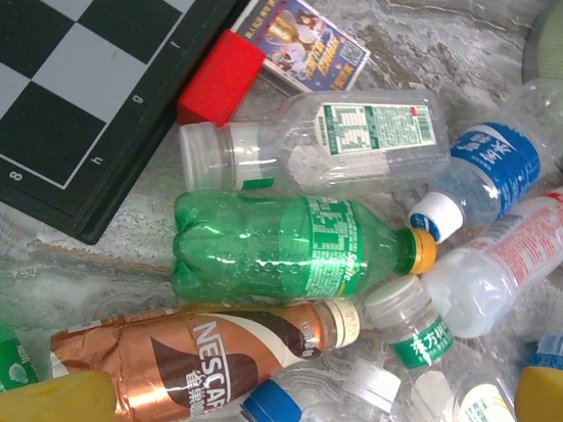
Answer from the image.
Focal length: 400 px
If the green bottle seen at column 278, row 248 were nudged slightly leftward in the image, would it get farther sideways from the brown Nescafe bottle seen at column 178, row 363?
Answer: no
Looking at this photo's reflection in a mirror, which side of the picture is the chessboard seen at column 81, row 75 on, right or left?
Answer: right
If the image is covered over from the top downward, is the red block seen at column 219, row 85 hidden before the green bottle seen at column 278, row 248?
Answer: yes
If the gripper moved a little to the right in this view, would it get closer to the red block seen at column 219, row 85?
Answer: no
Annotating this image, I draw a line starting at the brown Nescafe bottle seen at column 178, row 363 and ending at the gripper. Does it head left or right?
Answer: right
